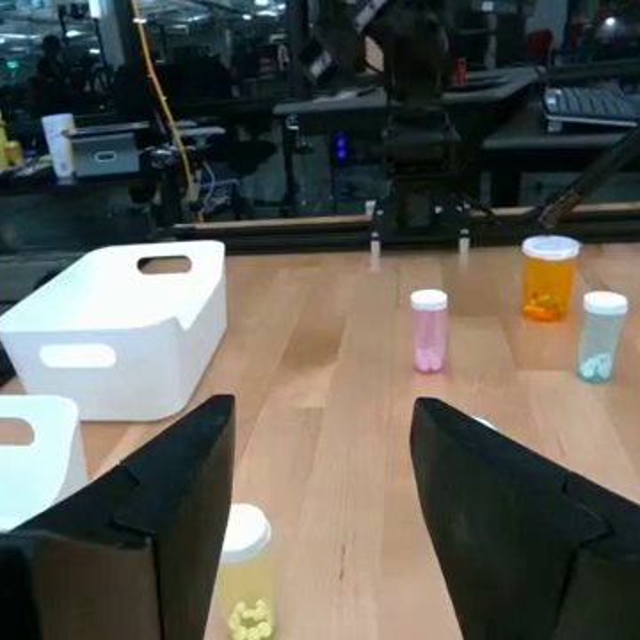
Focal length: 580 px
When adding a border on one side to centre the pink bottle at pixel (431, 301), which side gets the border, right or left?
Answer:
Right.
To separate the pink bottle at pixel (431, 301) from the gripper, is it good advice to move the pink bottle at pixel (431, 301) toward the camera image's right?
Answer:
Yes.
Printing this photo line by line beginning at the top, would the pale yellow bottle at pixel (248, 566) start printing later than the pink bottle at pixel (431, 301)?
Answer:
Yes.
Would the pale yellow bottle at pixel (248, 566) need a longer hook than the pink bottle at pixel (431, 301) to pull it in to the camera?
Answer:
No.
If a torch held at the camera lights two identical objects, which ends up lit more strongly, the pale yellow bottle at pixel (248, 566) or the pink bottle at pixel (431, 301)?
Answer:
The pale yellow bottle.
